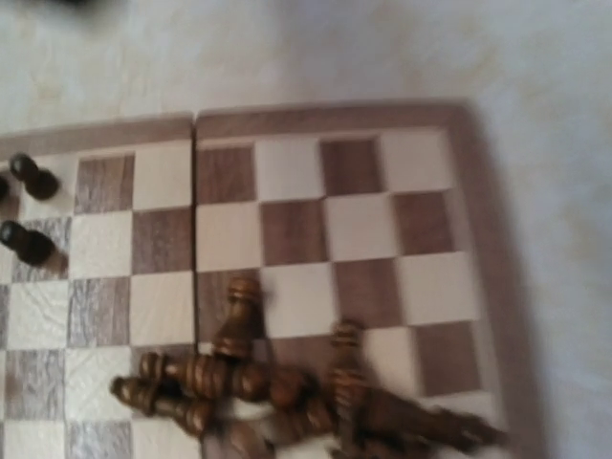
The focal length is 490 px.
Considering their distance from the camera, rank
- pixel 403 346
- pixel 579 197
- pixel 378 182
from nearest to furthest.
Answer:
pixel 403 346 → pixel 378 182 → pixel 579 197

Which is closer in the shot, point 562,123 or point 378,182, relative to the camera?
point 378,182

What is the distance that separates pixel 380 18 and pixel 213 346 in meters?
0.23

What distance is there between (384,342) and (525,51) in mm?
216

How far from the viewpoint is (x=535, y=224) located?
24.5 cm

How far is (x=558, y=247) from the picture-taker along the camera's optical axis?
24.0 cm

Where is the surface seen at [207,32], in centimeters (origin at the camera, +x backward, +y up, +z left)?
(-28.8, 12.3, 5.8)

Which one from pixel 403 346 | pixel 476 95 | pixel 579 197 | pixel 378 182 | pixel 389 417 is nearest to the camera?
pixel 389 417

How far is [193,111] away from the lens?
26.7 cm

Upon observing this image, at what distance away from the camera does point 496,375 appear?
0.635 feet

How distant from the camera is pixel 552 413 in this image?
0.21 metres

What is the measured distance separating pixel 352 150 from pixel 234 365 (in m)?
0.11

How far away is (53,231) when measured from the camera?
0.21m

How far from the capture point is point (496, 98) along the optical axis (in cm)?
27.4

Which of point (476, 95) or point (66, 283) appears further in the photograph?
point (476, 95)

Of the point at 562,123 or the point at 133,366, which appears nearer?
the point at 133,366

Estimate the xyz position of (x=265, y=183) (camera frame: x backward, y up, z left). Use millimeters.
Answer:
(-223, 21, 17)

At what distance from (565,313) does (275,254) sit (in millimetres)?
149

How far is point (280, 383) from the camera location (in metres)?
0.18

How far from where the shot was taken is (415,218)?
218 millimetres

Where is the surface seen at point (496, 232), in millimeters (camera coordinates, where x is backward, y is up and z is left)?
(-217, -1, -90)

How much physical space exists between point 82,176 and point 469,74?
0.740 ft

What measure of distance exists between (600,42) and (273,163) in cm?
25.0
